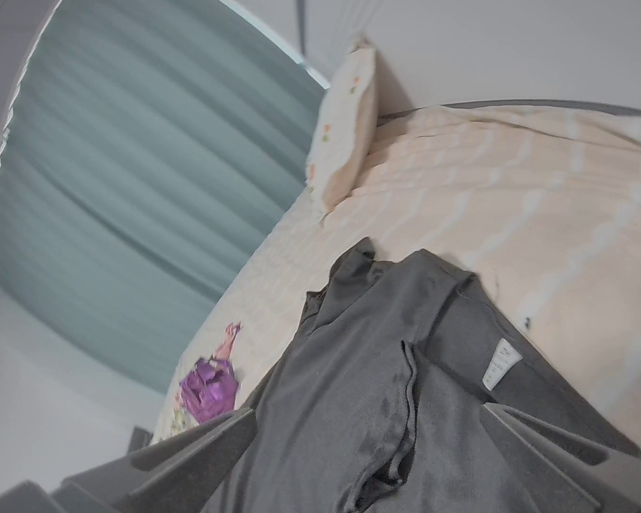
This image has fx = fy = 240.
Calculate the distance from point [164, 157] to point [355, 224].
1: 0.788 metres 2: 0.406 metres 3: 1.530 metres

3

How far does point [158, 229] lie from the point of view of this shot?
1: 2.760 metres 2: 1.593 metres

2

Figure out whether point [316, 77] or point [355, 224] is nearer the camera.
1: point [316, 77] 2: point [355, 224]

2

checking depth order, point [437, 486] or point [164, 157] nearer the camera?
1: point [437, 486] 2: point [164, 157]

1

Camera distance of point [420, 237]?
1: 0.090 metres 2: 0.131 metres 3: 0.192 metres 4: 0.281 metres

4

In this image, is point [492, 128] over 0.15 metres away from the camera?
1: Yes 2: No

1

